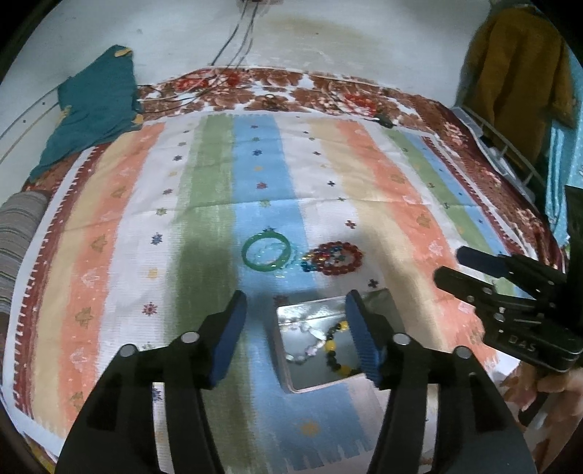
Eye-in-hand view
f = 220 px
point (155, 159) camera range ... 0.428 m
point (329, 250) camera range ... 0.351 m
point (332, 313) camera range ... 0.279 m
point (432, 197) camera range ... 0.503 m
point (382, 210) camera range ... 0.426 m
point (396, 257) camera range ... 0.364 m
